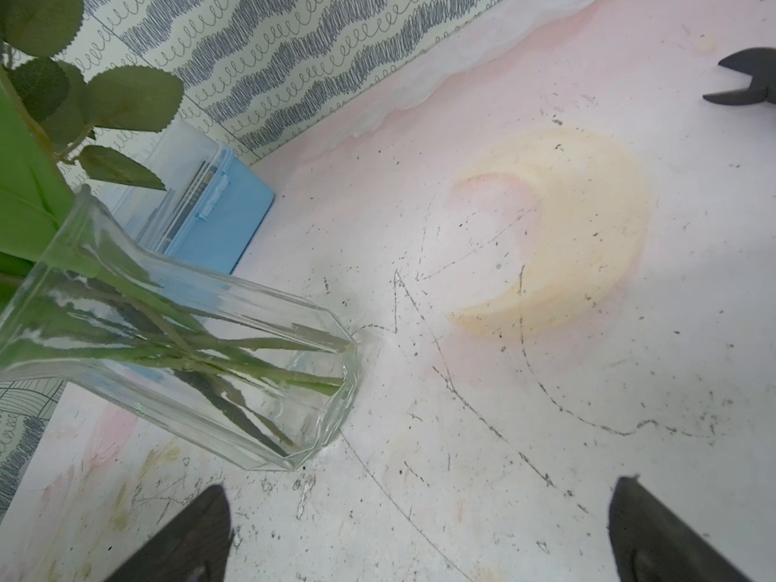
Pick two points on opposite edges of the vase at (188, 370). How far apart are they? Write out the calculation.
Actual size: about 18.2 cm
Edges: (21, 285), (328, 442)
Size in pixels = sqrt((328 - 21)^2 + (442 - 285)^2) = 345 px
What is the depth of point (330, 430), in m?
0.270
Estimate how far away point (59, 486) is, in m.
0.484
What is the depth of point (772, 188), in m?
0.184
